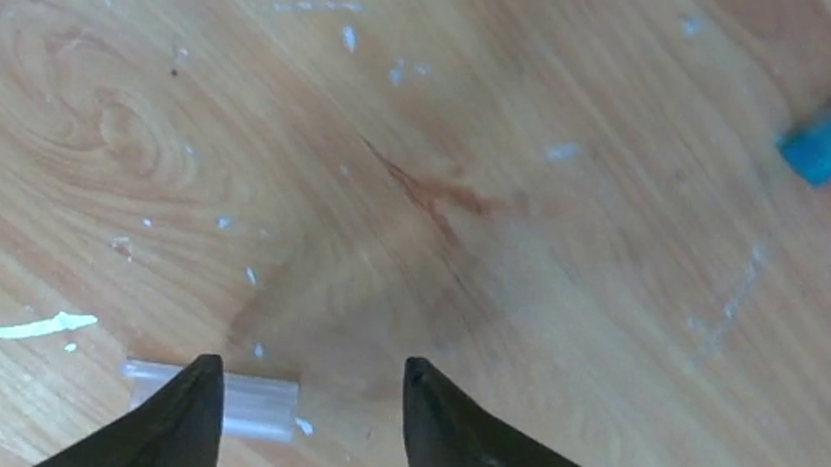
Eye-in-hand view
At which pixel can you see a blue cap, and how far away, in m? Answer: (823, 145), 0.118 metres
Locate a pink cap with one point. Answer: I don't see any pink cap in this image.
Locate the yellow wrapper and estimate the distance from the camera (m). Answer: I'd need a view that shows the yellow wrapper, and this one doesn't.
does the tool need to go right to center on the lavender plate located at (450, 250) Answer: No lavender plate in view, so I can't say.
